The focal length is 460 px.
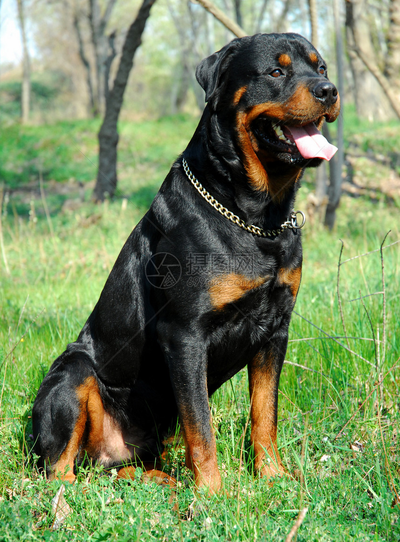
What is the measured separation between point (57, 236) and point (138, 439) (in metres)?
5.85

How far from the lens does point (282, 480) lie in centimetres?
225

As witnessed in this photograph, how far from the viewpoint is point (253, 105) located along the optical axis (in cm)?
237

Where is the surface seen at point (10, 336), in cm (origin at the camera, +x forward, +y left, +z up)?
(383, 159, -55)

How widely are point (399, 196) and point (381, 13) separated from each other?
678 inches

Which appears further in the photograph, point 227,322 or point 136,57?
point 136,57

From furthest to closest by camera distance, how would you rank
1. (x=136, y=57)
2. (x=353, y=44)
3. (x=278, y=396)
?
(x=136, y=57)
(x=353, y=44)
(x=278, y=396)

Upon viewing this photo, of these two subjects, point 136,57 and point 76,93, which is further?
point 136,57

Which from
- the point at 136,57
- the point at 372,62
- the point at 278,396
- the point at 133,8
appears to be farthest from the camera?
the point at 136,57

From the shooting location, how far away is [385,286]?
4387 mm

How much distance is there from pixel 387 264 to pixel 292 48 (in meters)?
3.50

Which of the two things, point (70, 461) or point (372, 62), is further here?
point (372, 62)

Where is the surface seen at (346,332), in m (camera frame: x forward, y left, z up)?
(3.49, -1.12, -0.47)

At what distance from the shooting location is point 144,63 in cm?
3991

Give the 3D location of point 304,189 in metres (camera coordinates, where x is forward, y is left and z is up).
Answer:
(10.05, -2.30, 1.79)

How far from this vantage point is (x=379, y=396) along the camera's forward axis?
9.33 feet

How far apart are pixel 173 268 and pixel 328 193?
622 cm

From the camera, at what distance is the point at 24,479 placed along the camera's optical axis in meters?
2.42

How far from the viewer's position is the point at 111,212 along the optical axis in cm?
873

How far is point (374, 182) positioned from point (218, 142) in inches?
358

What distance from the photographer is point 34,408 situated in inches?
98.4

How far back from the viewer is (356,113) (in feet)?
62.6

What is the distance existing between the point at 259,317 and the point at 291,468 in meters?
0.90
